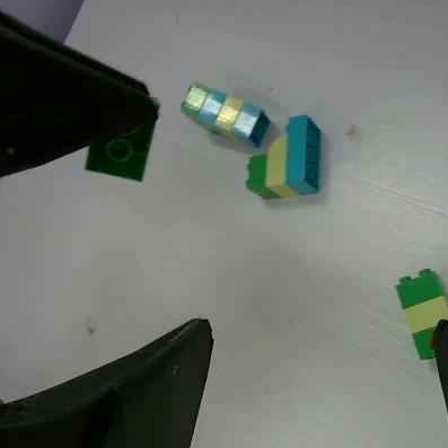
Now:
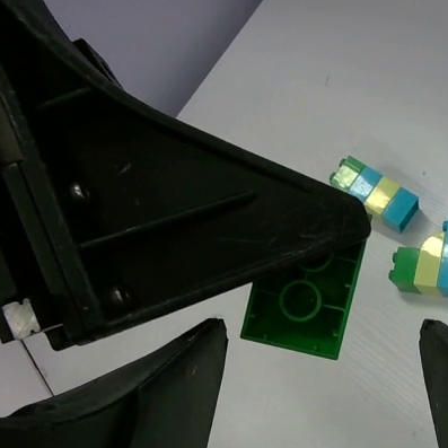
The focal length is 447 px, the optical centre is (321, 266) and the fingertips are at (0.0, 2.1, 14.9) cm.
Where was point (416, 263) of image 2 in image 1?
[266, 167]
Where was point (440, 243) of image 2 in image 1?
[284, 144]
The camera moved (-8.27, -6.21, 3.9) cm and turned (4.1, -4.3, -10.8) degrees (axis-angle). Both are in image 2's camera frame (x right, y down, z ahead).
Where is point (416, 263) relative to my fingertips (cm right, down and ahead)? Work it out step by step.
Same point in image 1: (266, 167)
Lens distortion: small
Without the rotation = (266, 167) rotated by (-4.1, 4.3, 10.8) degrees = (316, 195)
Shift in x = 316 − 416 = -100 px
Pixels from centre = 316 − 321 = -5 px
Depth = (focal length × move right − pixels from centre × move ahead) ÷ shift = (447 × (-8.27) − (-5) × 3.9) ÷ (-100) = (-3696.69 − (-19.5)) ÷ (-100) = -3677.19 ÷ (-100) = 36.8 cm
Right of the camera = (x − centre x) × depth ÷ focal length = (416 − 321) × 36.8 ÷ 447 = 7.8 cm
Down from the camera = (y − centre y) × depth ÷ focal length = (263 − 266) × 36.8 ÷ 447 = -0.2 cm
From the fingertips = (right, down, depth) − fingertips = (7.8, -0.2, 36.8) − (0.0, 2.1, 14.9) = (7.8, -2.3, 21.9) cm
Would the fingertips close on that exact spot? no
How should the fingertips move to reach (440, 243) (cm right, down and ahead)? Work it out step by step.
Same point in image 1: (284, 144)
Lens distortion: small
Without the rotation = (284, 144) rotated by (-4.1, 4.3, 10.8) degrees = (338, 176)
Shift in x = 338 − 440 = -102 px
Pixels from centre = 338 − 321 = 17 px
Depth = (focal length × move right − pixels from centre × move ahead) ÷ shift = (447 × (-8.27) − 17 × 3.9) ÷ (-102) = (-3696.69 − 66.3) ÷ (-102) = -3762.99 ÷ (-102) = 36.9 cm
Right of the camera = (x − centre x) × depth ÷ focal length = (440 − 321) × 36.9 ÷ 447 = 9.8 cm
Down from the camera = (y − centre y) × depth ÷ focal length = (243 − 266) × 36.9 ÷ 447 = -1.9 cm
From the fingertips = (right, down, depth) − fingertips = (9.8, -1.9, 36.9) − (0.0, 2.1, 14.9) = (9.8, -4.0, 22.0) cm
Would the fingertips close on that exact spot? no
